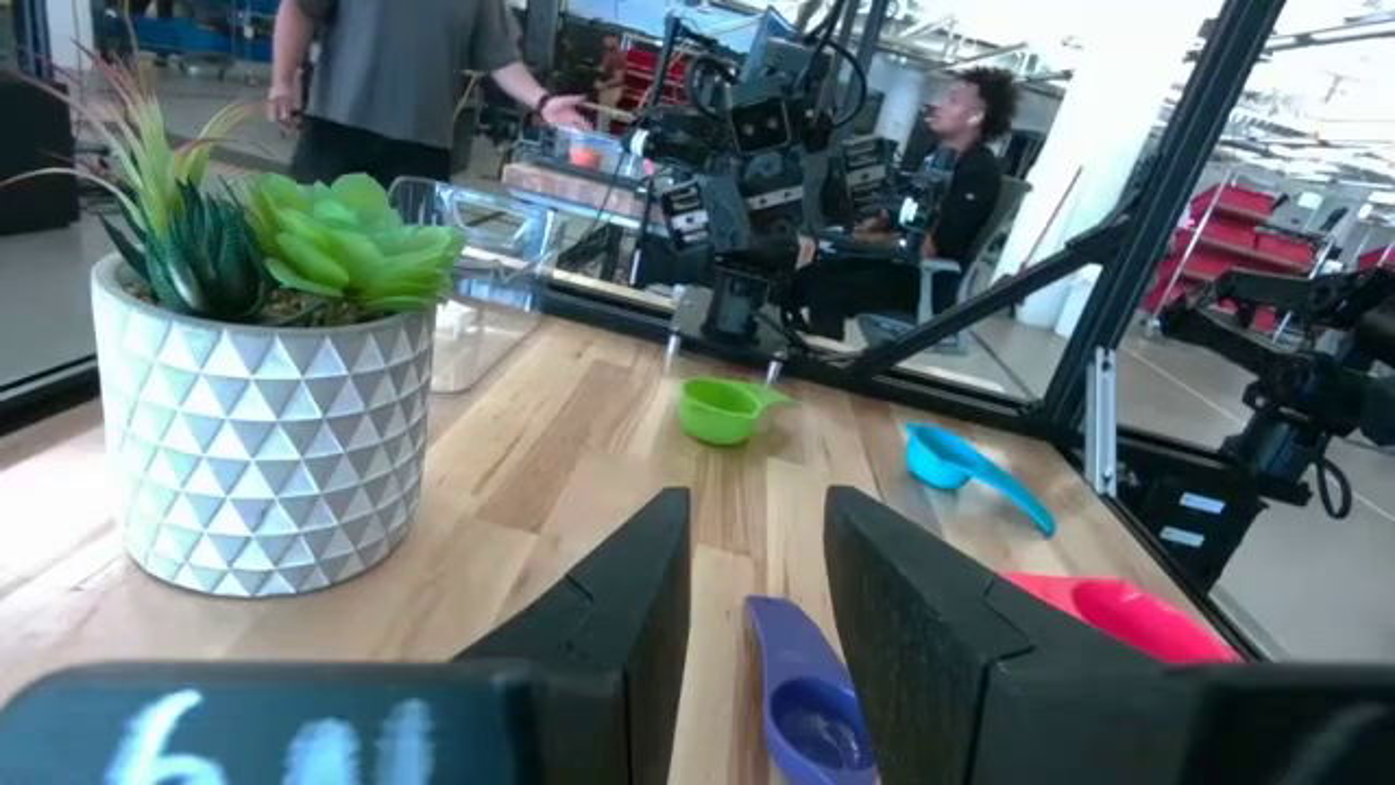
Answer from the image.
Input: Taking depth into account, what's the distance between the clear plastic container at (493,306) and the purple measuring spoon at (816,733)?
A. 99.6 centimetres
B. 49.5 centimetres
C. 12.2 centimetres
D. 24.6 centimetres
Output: B
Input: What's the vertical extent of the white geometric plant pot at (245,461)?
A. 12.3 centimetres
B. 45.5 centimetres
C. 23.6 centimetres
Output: A
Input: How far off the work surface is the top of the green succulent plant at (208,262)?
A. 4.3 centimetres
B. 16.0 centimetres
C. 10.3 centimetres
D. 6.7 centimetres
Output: B
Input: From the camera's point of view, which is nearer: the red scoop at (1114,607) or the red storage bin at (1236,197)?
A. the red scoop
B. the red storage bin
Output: A
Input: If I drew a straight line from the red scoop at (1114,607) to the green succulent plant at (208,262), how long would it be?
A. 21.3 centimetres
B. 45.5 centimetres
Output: B
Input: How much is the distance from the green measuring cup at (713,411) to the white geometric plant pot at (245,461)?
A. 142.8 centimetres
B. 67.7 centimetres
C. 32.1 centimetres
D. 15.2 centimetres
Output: C
